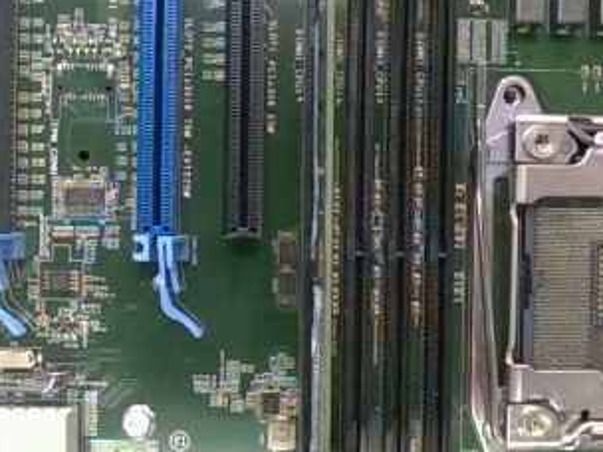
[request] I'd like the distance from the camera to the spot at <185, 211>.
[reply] About 196 mm.
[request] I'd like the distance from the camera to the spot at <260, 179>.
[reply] About 194 mm.
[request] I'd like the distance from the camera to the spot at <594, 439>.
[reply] About 193 mm.
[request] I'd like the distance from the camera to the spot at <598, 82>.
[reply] About 200 mm.
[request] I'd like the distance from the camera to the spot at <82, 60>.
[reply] About 196 mm.
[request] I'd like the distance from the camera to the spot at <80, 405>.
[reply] About 194 mm.
